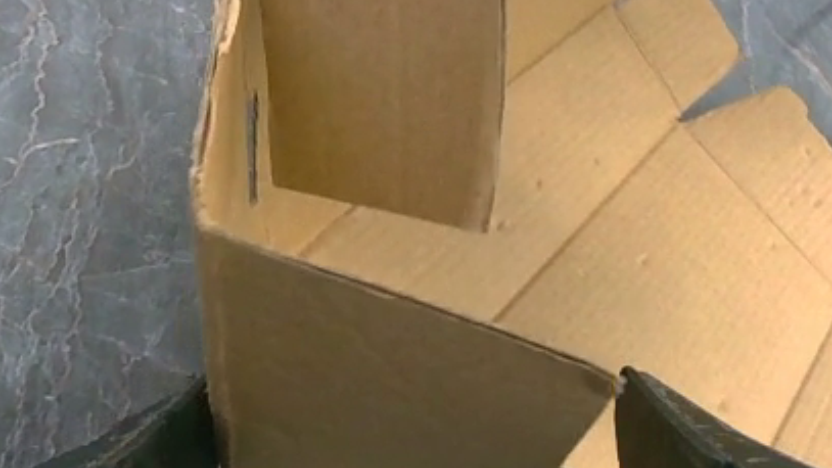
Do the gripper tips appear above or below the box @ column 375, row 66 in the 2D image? Below
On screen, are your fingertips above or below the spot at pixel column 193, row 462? Above
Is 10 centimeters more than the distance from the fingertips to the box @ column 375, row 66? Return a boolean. True
